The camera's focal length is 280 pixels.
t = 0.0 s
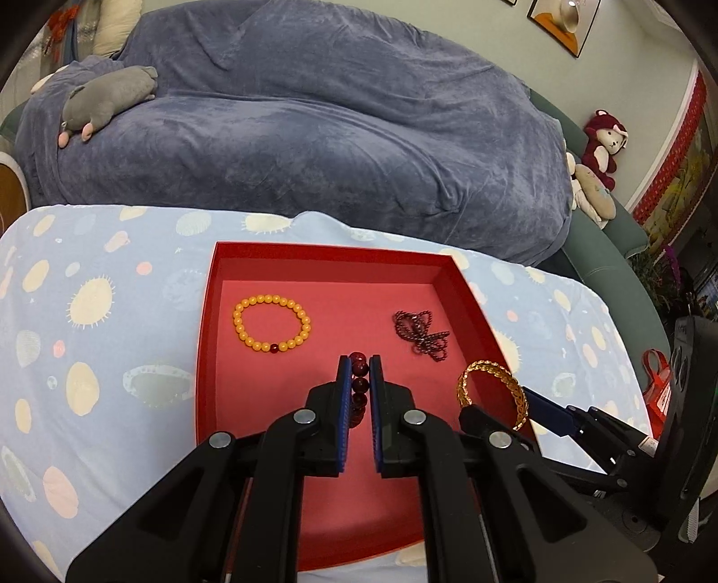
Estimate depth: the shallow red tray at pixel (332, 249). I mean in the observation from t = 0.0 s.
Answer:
24.6 centimeters
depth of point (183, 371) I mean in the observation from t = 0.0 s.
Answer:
17.9 centimeters
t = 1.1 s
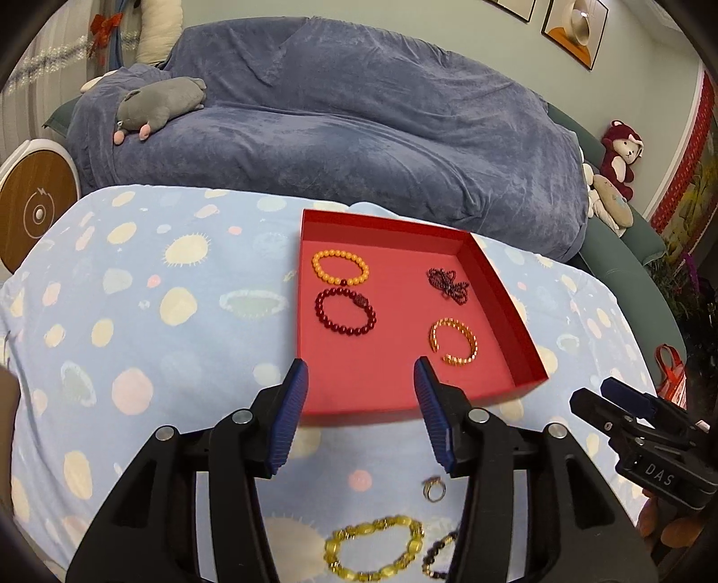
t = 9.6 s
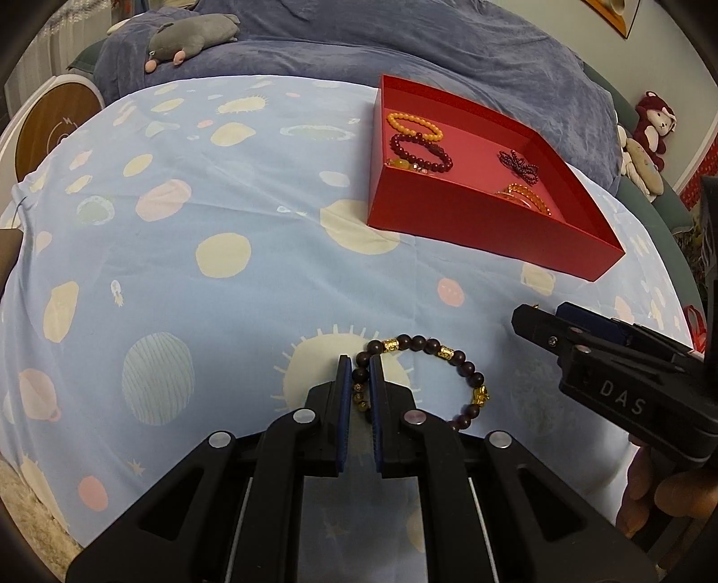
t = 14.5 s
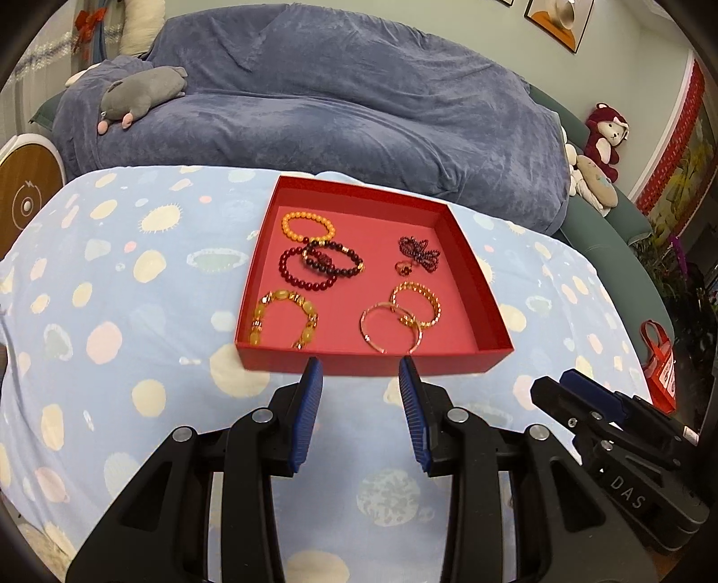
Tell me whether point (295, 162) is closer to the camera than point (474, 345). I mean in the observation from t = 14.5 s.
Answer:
no
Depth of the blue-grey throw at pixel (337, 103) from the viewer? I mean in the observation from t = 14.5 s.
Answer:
89.6 centimeters
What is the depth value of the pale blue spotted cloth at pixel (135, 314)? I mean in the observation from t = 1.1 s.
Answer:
22.0 centimeters
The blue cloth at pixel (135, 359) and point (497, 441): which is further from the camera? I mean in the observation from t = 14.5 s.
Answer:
the blue cloth at pixel (135, 359)
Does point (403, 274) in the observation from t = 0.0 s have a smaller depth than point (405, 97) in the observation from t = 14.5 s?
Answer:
yes
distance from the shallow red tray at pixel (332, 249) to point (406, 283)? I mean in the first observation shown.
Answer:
10.3 centimeters
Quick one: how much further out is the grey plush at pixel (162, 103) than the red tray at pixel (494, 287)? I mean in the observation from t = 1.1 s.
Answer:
29.3 centimeters
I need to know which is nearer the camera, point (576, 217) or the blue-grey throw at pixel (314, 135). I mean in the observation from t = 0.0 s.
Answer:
the blue-grey throw at pixel (314, 135)
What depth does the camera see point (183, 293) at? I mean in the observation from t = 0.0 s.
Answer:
22.2 centimeters
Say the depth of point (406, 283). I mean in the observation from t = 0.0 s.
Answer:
30.8 centimeters
